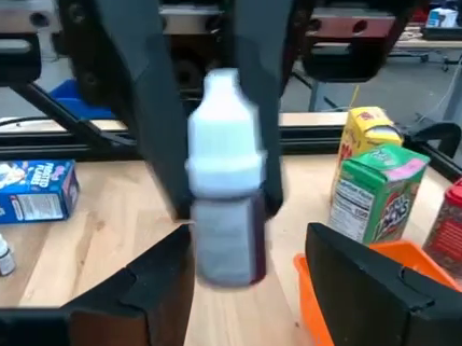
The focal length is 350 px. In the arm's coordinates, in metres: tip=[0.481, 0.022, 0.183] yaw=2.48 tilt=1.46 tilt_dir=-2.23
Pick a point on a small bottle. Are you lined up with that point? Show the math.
Small bottle: pixel (225, 187)
Where the gripper would land, going straight down: (249, 236)
Error right in the image ≈ -0.009 m
Error up in the image ≈ -0.021 m, after correcting for the viewing angle (in raw pixels, the point is above the landing spot)
Image right, in the arm's axes = (cos(yaw), sin(yaw)) = (cos(2.48), sin(2.48)) = (-0.789, 0.614)
Image up, in the arm's axes = (-sin(yaw), cos(yaw)) = (-0.614, -0.789)
Move = error right × image right + error up × image up = -0.009 × (-0.789, 0.614) + (-0.021) × (-0.614, -0.789) = (0.020, 0.011) m
New position = tip + move = (0.481, 0.022) + (0.020, 0.011) = (0.501, 0.033) m
Length of the move = √(0.020² + 0.011²) = 0.023 m
Lined up (within 0.02 m)? 0.023 ≥ 0.02, so no
